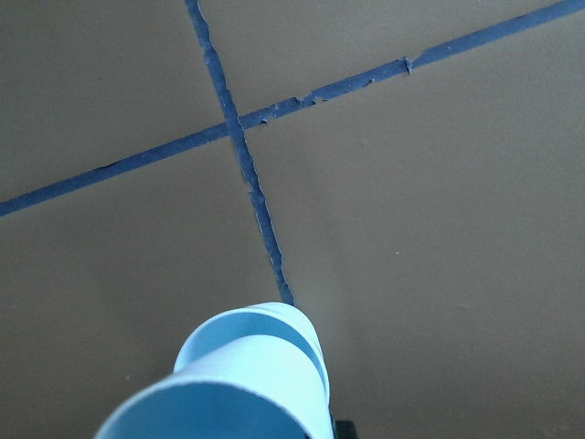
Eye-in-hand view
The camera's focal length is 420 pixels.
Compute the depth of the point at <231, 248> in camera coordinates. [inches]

Approximately 11.5 in

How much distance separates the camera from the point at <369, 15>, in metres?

Approximately 0.287 m

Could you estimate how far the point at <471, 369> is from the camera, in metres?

Approximately 0.275 m

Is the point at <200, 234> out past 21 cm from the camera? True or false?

True

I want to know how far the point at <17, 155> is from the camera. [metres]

Approximately 0.310 m

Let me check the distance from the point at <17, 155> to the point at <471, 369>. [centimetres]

Approximately 35.2 cm

